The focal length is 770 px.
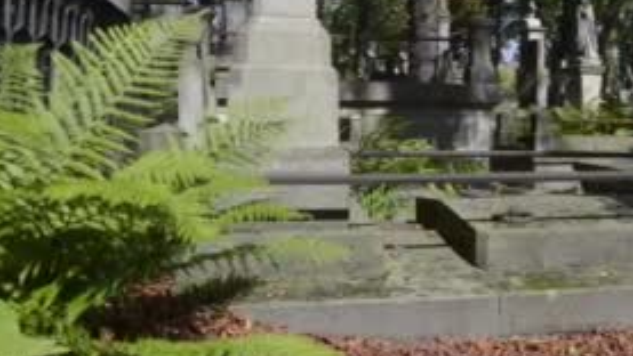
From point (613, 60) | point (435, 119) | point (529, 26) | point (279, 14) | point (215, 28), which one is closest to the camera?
point (279, 14)

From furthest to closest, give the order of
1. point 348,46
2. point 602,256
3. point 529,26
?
1. point 348,46
2. point 529,26
3. point 602,256

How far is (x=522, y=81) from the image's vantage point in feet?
66.3

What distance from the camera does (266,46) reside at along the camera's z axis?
17.9 feet

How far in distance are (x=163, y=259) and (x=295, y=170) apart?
275cm

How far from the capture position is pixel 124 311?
2.73 m

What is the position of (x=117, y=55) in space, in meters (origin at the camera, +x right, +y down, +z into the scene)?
(-0.66, -0.42, 2.65)

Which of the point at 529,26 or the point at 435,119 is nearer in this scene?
the point at 435,119

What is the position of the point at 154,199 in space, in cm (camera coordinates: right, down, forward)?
(-38, 5, 191)

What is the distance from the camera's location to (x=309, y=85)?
547 cm

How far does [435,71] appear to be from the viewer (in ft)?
51.6

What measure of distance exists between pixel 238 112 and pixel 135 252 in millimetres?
690

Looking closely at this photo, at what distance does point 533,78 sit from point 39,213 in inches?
730

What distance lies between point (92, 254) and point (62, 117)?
0.48 m

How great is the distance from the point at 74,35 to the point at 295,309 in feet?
10.0

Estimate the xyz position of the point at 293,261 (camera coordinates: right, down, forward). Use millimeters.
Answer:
(-97, 378, 3664)

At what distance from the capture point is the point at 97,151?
2533 millimetres

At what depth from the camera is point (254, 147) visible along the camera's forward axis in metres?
2.74

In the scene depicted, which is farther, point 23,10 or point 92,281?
point 23,10

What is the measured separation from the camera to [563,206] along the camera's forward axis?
457cm

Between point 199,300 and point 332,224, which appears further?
point 332,224

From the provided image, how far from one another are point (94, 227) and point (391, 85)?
10063 millimetres

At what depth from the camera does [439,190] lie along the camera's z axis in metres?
7.41
